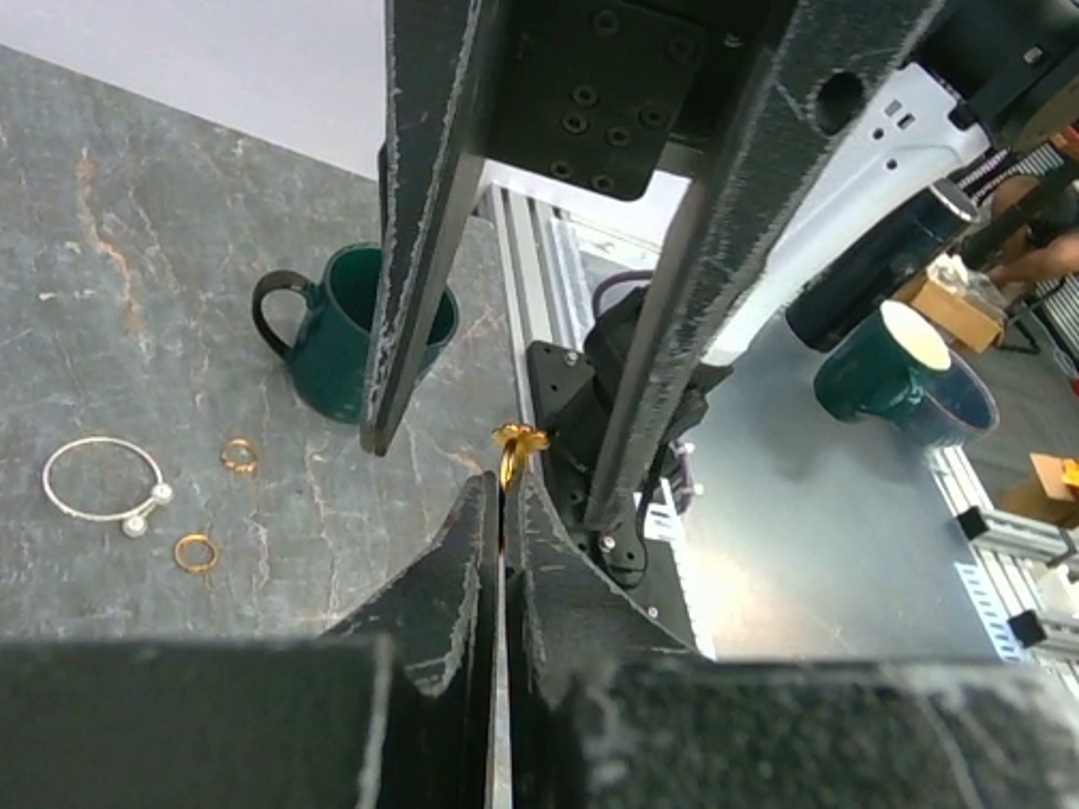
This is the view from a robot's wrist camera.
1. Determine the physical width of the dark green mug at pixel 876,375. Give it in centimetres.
I'd put it at 12.8 centimetres.
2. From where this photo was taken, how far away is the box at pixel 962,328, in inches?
It's 120.5 inches away.
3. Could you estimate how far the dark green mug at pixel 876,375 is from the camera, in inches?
The camera is 31.6 inches from the dark green mug at pixel 876,375.
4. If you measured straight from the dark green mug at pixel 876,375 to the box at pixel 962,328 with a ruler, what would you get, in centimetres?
Around 261.4 centimetres, point to point.
